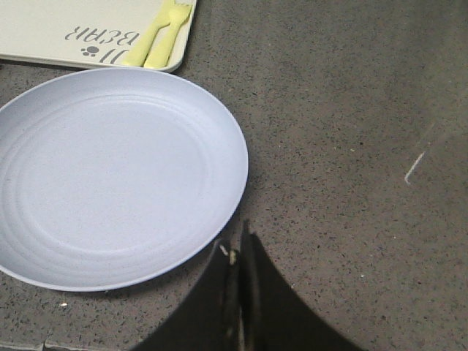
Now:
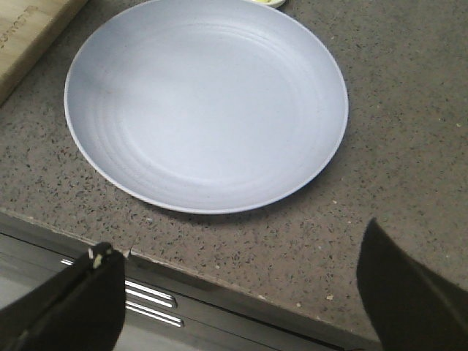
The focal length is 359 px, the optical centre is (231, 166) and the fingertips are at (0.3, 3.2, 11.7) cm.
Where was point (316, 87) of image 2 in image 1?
[218, 138]
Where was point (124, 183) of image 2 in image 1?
[27, 272]
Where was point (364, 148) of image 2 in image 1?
[272, 186]
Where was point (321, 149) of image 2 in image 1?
[229, 196]
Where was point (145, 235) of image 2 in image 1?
[60, 323]
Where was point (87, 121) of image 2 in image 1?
out of view
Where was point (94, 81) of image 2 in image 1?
out of view
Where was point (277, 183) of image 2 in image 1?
[192, 238]
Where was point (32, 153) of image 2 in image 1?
out of view
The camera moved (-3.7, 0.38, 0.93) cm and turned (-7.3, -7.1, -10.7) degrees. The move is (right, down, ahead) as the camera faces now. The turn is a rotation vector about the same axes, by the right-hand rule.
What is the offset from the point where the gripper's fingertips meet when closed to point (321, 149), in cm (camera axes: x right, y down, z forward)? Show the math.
Match in image 1: (229, 196)
Lens distortion: small
With the camera's turn undone = (229, 196) rotated by (7.3, 7.1, 10.7) degrees = (272, 154)
Parallax in x = 272 - 321 = -49 px
Pixels from centre = 272 - 231 = 41 px
Depth = (focal length * move right - pixels from centre * move ahead) / parallax = (359 * (-3.7) - 41 * 0.93) / (-49) = (-1328.3 - 38.13) / (-49) = -1366.43 / (-49) = 27.9 cm
Right of the camera = (x - centre x) * depth / focal length = (321 - 231) * 27.9 / 359 = 7.0 cm
Down from the camera = (y - centre y) * depth / focal length = (149 - 166) * 27.9 / 359 = -1.3 cm
Offset = (right, down, depth) - fingertips = (7.0, -1.3, 27.9) - (0.3, 3.2, 11.7) = (6.7, -4.5, 16.2) cm
Would closing now pinch that exact spot? no
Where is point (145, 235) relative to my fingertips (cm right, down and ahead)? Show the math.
Match in image 1: (60, 323)
Lens distortion: small
With the camera's turn undone = (60, 323) rotated by (7.3, 7.1, 10.7) degrees = (98, 238)
Parallax in x = 98 - 145 = -47 px
Pixels from centre = 98 - 231 = -133 px
Depth = (focal length * move right - pixels from centre * move ahead) / parallax = (359 * (-3.7) - (-133) * 0.93) / (-47) = (-1328.3 - (-123.69)) / (-47) = -1204.61 / (-47) = 25.6 cm
Right of the camera = (x - centre x) * depth / focal length = (145 - 231) * 25.6 / 359 = -6.1 cm
Down from the camera = (y - centre y) * depth / focal length = (235 - 166) * 25.6 / 359 = 4.9 cm
Offset = (right, down, depth) - fingertips = (-6.1, 4.9, 25.6) - (0.3, 3.2, 11.7) = (-6.4, 1.7, 13.9) cm
Would closing now pinch that exact spot? no
